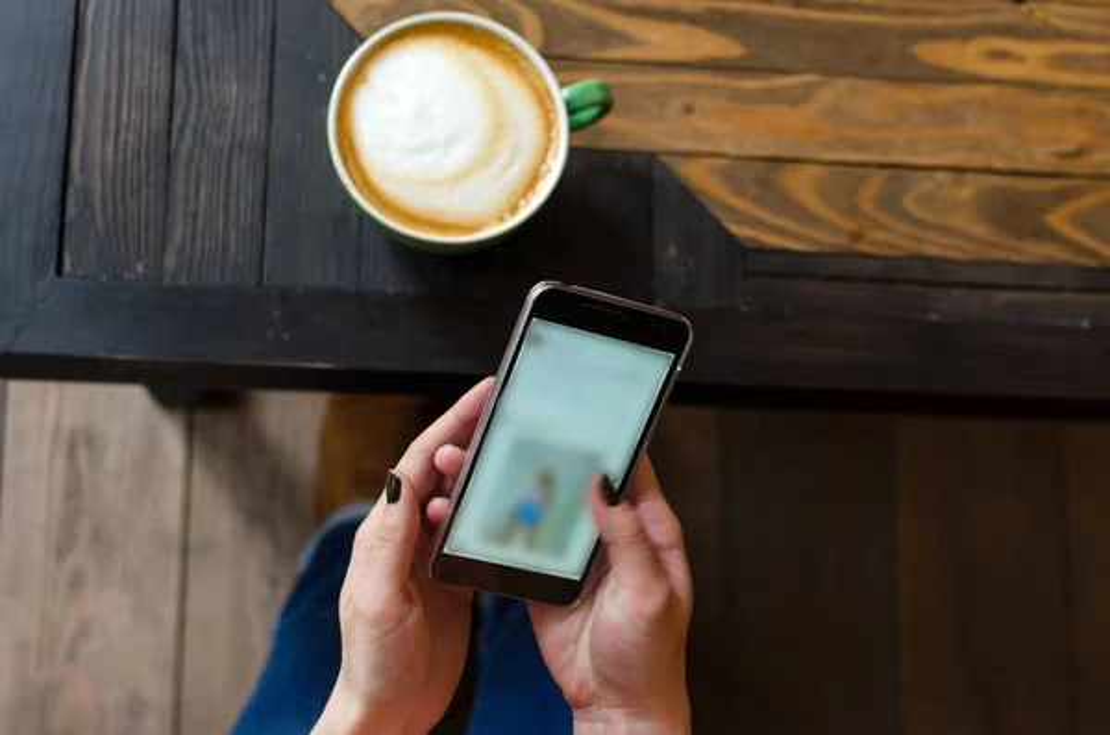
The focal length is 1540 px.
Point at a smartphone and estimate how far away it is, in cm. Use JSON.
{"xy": [557, 441], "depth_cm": 68.9}
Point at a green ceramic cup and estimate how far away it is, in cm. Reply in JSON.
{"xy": [565, 99], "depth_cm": 67.6}
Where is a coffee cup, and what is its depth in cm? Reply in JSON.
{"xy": [454, 128], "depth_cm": 66.1}
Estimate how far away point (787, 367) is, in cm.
72.4
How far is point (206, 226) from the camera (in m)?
0.715
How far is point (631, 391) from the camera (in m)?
0.688
